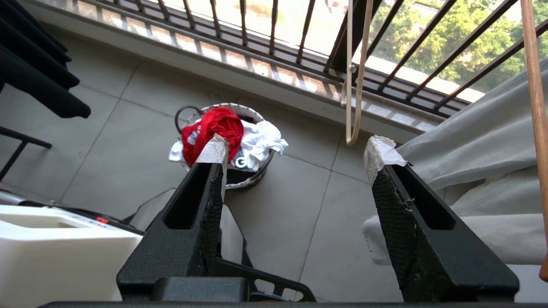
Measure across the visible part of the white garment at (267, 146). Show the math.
Real size: about 16.9 cm
Endpoints: (240, 144), (284, 148)
Size in pixels = sqrt((284 - 240)^2 + (148 - 144)^2) = 44 px
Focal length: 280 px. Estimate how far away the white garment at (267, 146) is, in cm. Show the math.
Depth = focal length * real size / size in pixels = 280 * 16.9 / 44 = 107.5 cm
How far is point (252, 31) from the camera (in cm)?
125.6
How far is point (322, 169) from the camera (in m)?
1.378
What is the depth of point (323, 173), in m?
1.374
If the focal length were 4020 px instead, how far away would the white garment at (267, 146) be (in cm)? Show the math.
Depth = focal length * real size / size in pixels = 4020 * 16.9 / 44 = 1544.0 cm
